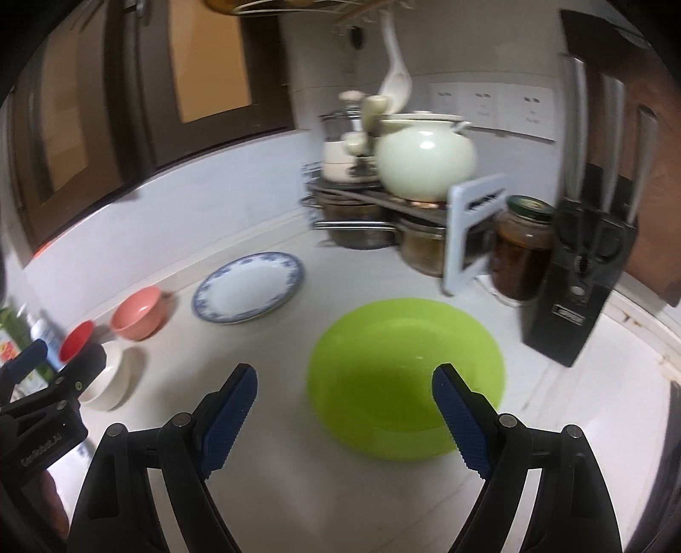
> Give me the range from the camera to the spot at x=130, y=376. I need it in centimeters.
28.6
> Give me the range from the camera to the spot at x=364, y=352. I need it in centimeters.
30.1
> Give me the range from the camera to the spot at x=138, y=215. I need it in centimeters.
37.5
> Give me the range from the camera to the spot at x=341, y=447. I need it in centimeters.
21.4
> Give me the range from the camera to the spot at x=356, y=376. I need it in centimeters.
27.6
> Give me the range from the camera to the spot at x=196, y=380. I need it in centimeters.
29.4
